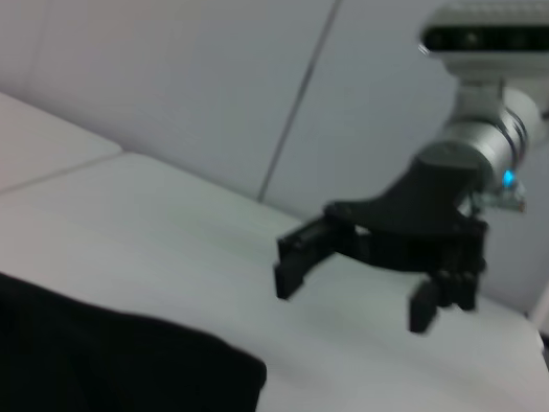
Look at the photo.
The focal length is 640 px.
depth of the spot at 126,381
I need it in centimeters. 40.9
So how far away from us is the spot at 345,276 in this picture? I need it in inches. 29.3
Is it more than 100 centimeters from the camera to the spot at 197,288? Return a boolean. false
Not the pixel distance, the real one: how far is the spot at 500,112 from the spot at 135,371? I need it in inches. 12.4
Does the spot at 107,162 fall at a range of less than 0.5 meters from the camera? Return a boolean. false
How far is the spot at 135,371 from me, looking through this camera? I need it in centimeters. 42.1
